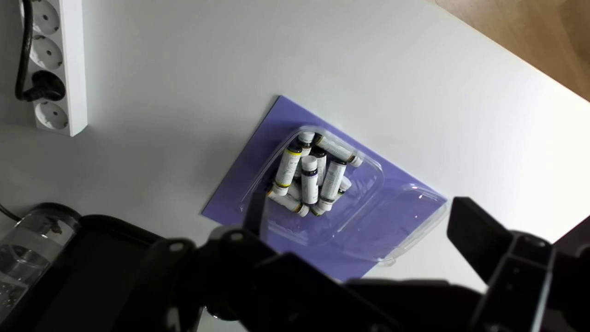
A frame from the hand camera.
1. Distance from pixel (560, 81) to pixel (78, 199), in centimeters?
76.6 cm
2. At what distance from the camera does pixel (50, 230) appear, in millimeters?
561 mm
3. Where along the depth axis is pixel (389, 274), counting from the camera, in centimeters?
66.0 cm
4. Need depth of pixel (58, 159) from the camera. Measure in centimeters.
53.0 cm
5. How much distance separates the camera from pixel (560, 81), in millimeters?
473 mm
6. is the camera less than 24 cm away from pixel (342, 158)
No
